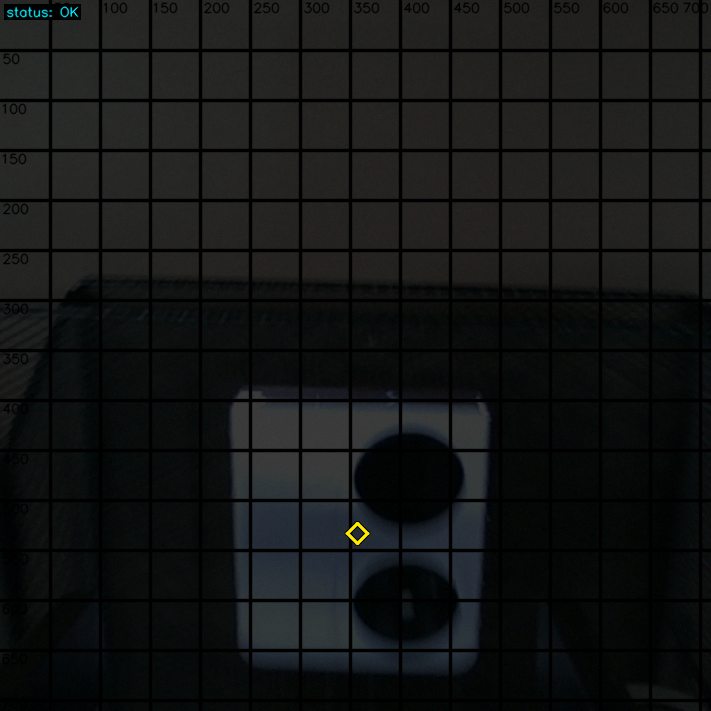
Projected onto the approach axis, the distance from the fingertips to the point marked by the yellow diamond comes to 5.5 cm.
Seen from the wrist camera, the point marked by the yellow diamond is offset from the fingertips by 0.6 cm to the right.
